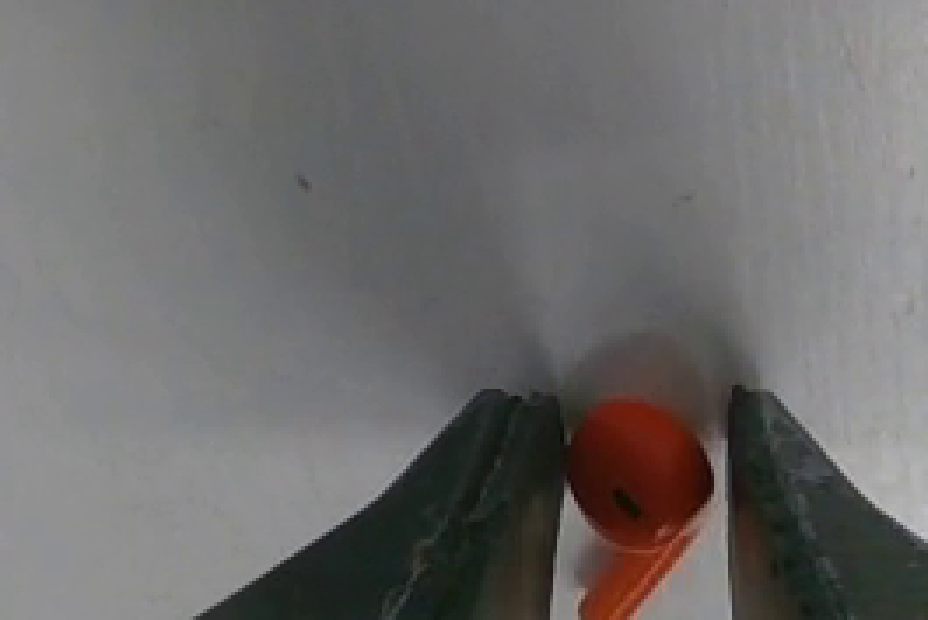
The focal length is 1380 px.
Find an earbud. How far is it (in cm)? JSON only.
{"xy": [642, 478], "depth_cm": 14.5}
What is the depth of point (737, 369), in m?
0.147
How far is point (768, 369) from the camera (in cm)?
14.7
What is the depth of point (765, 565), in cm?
9.3
